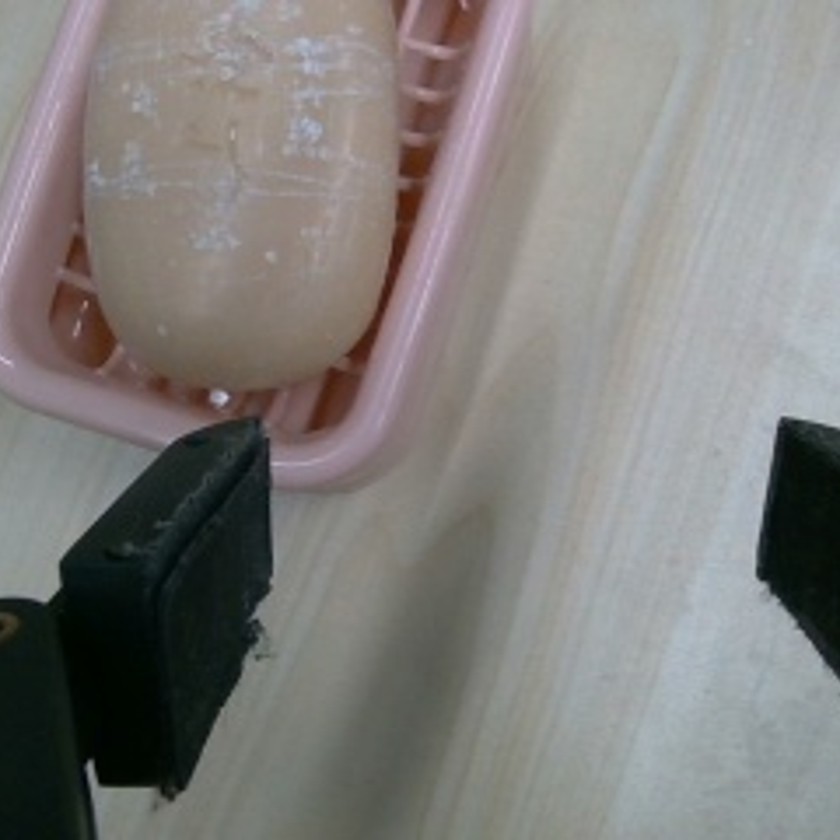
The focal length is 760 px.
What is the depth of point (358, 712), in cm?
16.6
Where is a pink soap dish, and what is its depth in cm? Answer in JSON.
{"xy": [460, 78], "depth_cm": 14.3}
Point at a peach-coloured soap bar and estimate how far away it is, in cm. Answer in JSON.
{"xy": [243, 148], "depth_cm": 12.8}
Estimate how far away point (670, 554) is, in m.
0.166
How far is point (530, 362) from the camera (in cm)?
16.9
